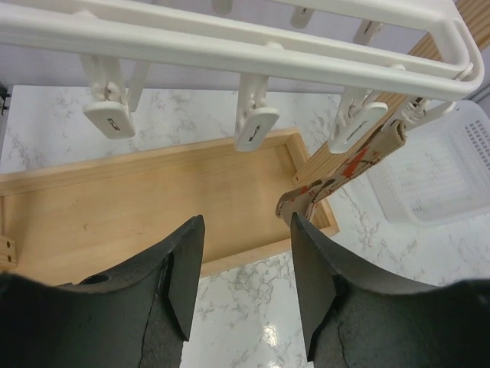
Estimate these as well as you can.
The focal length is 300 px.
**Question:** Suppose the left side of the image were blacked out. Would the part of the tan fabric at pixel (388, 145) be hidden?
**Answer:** no

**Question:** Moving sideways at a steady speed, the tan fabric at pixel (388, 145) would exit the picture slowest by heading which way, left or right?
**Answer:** left

